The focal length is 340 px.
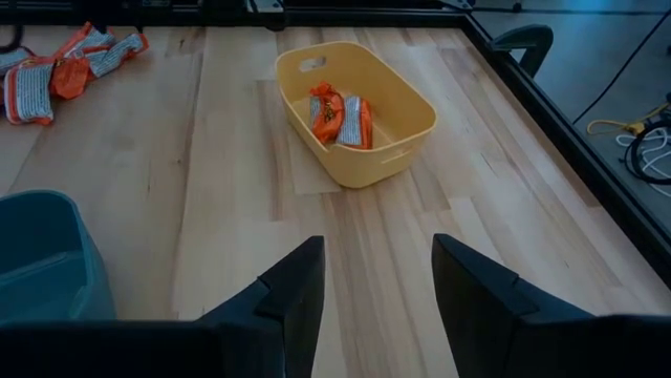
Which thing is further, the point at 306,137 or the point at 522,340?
the point at 306,137

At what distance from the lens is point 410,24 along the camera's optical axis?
528 mm

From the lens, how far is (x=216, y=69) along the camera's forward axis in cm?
40.9

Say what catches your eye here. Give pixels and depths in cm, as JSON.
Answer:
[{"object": "yellow bin", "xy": [394, 103], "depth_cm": 34.1}]

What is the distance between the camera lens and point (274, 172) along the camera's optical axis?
0.315 m

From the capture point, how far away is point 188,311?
23.0 centimetres

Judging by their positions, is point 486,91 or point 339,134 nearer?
point 339,134

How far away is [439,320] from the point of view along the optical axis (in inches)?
9.54

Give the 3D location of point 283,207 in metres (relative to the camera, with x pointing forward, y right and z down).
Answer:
(0.292, -0.046, 0.014)

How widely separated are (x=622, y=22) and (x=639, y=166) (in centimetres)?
205.2

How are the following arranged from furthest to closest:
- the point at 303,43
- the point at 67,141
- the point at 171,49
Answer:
the point at 303,43
the point at 171,49
the point at 67,141

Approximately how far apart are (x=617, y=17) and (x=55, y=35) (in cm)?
399.4

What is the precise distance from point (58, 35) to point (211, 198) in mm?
345

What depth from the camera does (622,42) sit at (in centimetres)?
262.8

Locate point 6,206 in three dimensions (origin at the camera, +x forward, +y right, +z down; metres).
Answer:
(0.204, -0.200, 0.009)

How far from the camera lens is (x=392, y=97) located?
13.40 inches

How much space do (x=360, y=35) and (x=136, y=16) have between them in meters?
0.305

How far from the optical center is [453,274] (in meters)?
0.085
